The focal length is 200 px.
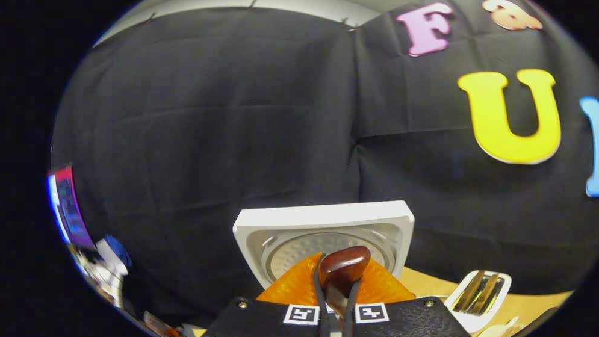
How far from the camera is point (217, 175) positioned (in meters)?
0.60

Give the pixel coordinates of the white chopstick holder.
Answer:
(481, 294)

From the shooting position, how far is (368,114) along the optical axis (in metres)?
0.69

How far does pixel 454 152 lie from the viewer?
1.405 feet

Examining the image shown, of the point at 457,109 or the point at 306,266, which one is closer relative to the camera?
the point at 306,266

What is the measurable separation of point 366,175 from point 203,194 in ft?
1.94

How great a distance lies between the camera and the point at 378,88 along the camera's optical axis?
0.64 m

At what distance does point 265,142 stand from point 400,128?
1.541 ft

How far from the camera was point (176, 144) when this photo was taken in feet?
1.76

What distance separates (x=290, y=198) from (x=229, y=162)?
0.875 ft

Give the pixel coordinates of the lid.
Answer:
(324, 228)

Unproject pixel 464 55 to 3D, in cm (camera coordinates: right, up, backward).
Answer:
(49.1, 42.5, -33.3)

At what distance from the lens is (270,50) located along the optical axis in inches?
25.02

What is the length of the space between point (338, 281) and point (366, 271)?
0.03m

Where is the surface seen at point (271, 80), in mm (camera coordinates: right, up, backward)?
(-116, 368, -654)

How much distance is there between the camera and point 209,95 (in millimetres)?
569

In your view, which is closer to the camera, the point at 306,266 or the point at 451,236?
the point at 306,266

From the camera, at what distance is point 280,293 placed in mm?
82

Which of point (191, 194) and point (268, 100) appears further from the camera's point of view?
point (268, 100)
